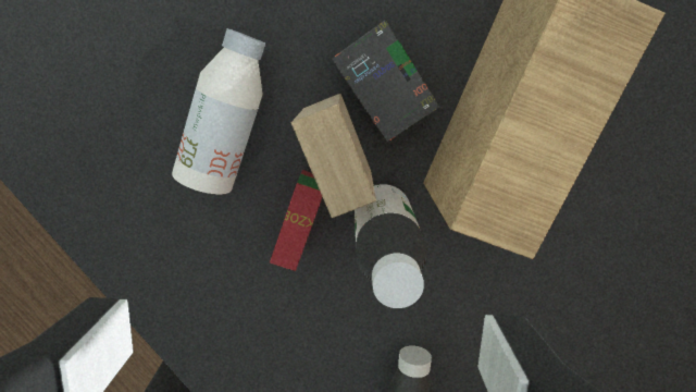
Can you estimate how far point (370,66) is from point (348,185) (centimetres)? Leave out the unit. 10
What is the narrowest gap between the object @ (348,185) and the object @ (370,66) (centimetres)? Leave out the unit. 1
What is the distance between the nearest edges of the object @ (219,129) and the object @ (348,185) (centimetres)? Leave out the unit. 3
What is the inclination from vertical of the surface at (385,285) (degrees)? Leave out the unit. 90
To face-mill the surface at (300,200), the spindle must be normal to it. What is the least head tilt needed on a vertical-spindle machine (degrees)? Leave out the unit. 0
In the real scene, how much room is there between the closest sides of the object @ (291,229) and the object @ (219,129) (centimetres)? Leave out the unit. 5
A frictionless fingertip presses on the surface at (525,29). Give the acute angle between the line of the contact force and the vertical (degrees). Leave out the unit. 90
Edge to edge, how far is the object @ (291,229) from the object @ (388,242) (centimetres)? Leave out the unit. 3
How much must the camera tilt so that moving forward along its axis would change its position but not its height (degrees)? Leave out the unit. 73
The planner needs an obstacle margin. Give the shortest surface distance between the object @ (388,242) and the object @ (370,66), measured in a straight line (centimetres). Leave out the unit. 4
